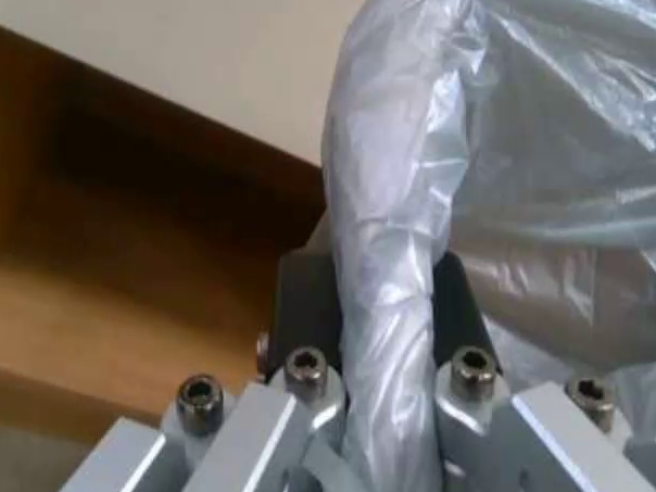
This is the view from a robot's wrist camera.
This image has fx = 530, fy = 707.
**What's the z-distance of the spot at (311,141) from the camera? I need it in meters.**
I'd estimate 0.309 m.

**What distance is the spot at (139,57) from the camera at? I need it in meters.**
That's 0.274 m.

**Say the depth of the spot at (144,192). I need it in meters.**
0.560 m, roughly.

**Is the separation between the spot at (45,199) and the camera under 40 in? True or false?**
True.

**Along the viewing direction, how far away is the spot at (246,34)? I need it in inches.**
Looks like 10.7 in.

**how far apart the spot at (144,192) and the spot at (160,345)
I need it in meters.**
I'd say 0.158 m.

